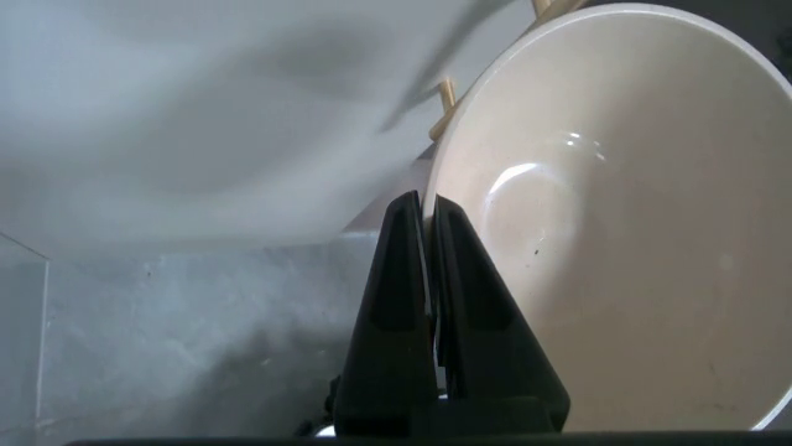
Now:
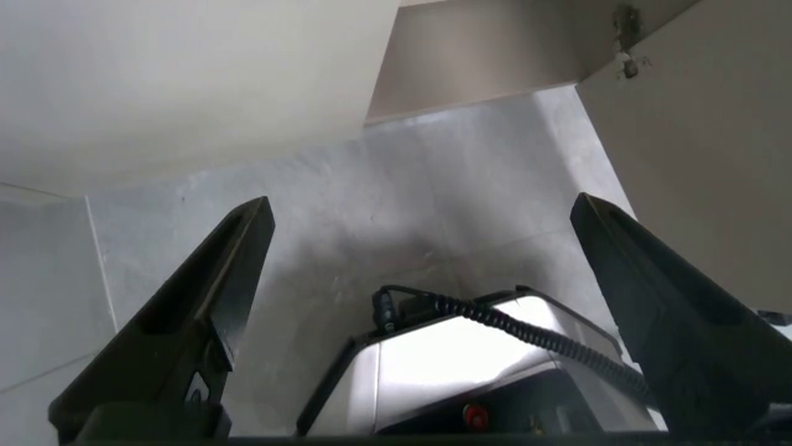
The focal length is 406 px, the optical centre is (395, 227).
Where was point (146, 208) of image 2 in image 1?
[109, 279]
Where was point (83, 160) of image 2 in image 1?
[101, 231]
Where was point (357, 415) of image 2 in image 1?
out of view
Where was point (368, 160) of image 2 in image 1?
[326, 262]
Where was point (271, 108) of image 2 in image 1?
[281, 214]
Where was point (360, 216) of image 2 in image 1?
[313, 310]
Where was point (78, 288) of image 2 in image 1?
[18, 352]
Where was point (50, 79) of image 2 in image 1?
[152, 178]
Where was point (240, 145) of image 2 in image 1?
[234, 237]
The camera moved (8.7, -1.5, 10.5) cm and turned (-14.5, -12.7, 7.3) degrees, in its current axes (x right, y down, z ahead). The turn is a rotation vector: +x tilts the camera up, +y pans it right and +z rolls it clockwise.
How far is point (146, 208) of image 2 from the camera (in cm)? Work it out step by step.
In image 1: (109, 279)
Lens distortion: small
Corrected for the turn = (109, 279) rotated by (14.5, 12.7, -7.3) degrees = (230, 202)
Disparity in x = 230 - 146 = 84 px
Pixels from centre = 230 - 395 = -165 px
Depth = (focal length × move right - pixels from centre × move ahead) / disparity = (406 × 8.7 - (-165) × 10.5) / 84 = (3532.2 - (-1732.5)) / 84 = 5264.7 / 84 = 62.7 cm
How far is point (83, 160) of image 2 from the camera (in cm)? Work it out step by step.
In image 1: (101, 231)
Lens distortion: small
Corrected for the turn = (101, 231) rotated by (14.5, 12.7, -7.3) degrees = (214, 161)
Disparity in x = 214 - 83 = 131 px
Pixels from centre = 214 - 395 = -181 px
Depth = (focal length × move right - pixels from centre × move ahead) / disparity = (406 × 8.7 - (-181) × 10.5) / 131 = (3532.2 - (-1900.5)) / 131 = 5432.7 / 131 = 41.5 cm
